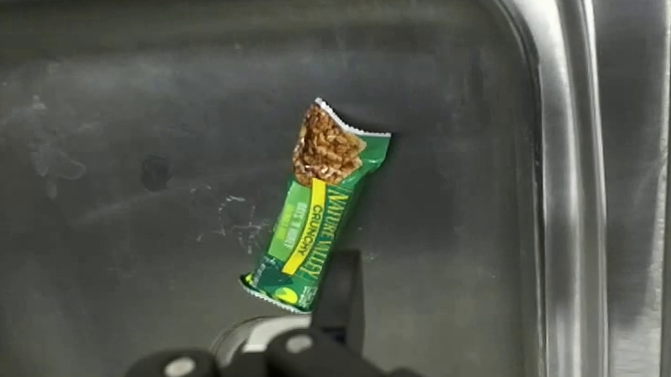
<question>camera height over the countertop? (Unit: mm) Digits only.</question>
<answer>244</answer>
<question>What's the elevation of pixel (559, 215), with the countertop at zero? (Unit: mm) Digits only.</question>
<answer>0</answer>
